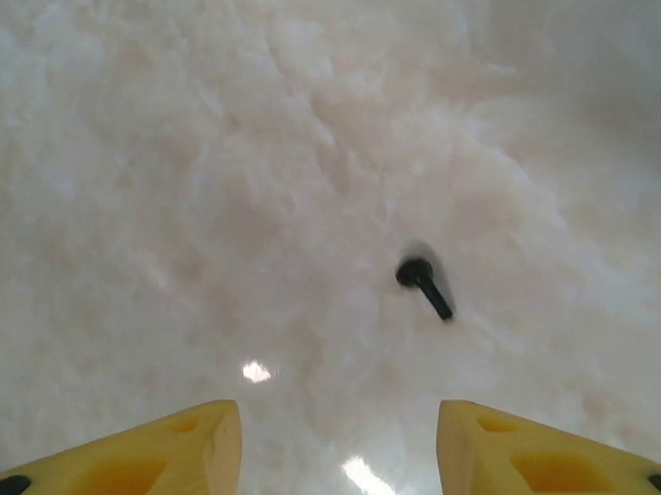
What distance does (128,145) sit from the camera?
289mm

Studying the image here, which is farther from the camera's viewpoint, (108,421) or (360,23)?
(108,421)

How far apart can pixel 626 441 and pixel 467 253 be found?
9.7 centimetres

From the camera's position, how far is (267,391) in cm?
25.3

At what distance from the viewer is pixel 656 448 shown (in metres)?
0.192

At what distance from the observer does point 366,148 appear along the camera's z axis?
23.6 centimetres

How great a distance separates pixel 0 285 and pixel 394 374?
0.873ft

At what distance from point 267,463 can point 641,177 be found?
0.217m

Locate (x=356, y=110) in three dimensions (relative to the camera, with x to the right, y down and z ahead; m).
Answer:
(0.013, -0.066, 0.238)

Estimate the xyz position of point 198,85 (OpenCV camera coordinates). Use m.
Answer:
(-0.073, -0.090, 0.272)

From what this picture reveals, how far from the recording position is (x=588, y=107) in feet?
0.663

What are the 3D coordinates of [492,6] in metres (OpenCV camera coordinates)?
(0.072, -0.108, 0.216)

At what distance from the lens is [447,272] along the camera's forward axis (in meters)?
0.222

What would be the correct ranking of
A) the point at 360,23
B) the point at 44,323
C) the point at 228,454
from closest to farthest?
the point at 228,454
the point at 360,23
the point at 44,323

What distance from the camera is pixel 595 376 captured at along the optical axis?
20.0 cm

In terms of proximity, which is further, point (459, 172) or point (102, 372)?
point (102, 372)

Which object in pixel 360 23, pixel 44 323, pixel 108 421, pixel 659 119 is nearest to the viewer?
pixel 659 119

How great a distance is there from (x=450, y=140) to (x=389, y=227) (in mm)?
48

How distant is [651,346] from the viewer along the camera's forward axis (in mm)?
193

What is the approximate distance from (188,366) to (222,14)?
19.4cm

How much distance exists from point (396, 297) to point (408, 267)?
0.019 meters

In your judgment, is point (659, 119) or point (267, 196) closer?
point (659, 119)

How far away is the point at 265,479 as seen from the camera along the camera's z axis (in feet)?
0.828
